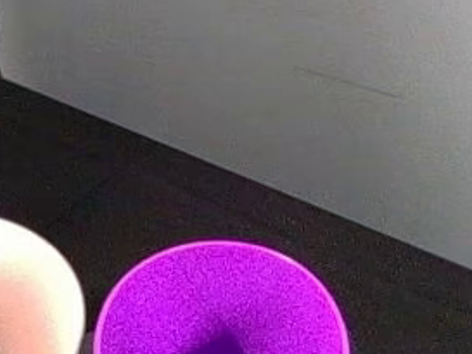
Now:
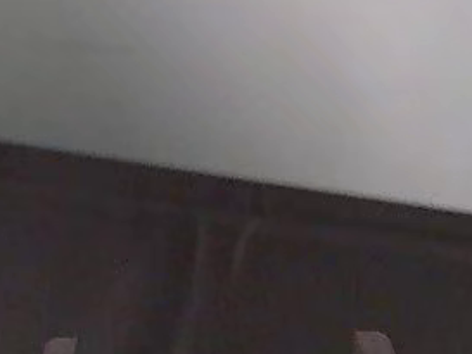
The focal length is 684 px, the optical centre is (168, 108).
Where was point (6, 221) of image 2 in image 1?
hidden
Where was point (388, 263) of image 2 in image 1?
out of view
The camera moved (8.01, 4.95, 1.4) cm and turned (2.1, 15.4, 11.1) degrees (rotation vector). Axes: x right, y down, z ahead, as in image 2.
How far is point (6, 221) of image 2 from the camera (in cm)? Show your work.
Same point in image 1: hidden, so can't triangulate
Depth ≈ 37.5 cm
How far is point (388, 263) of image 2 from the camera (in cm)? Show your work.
Same point in image 1: out of view, so can't triangulate
Depth ≈ 35.0 cm
